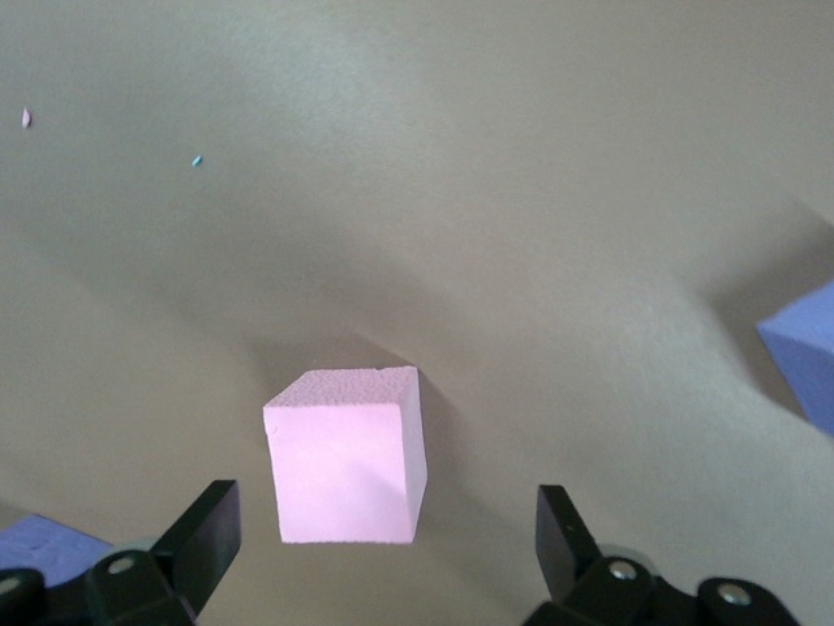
Which way does the light blue block at (798, 335) slide in the picture if it's pulled toward the pink block at (343, 427), left or right? -> left
Which edge of the image, left or right, should be trimmed inward to remove the pink block at (343, 427) while keeping the light blue block at (798, 335)? -> left
